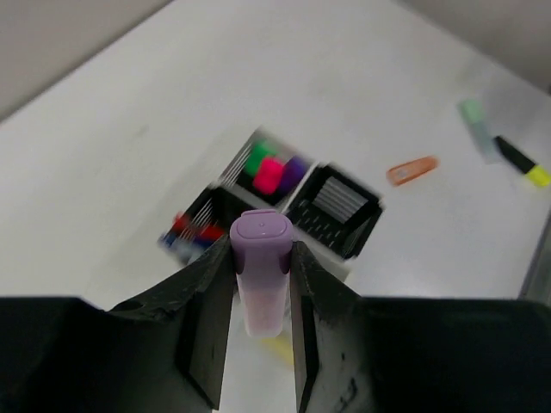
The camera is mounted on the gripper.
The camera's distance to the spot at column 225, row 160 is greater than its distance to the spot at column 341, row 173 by 11 cm.
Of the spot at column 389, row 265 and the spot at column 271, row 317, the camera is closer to the spot at column 271, row 317.
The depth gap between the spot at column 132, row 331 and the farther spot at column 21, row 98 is 41 cm.
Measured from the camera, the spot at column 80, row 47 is 48 cm away.
